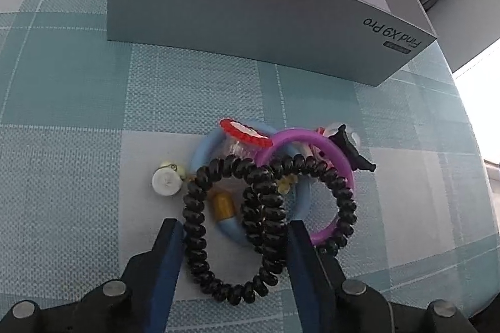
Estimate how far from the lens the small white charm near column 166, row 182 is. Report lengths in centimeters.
It's roughly 12cm from the lens.
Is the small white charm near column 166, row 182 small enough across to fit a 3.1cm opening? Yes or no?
Yes
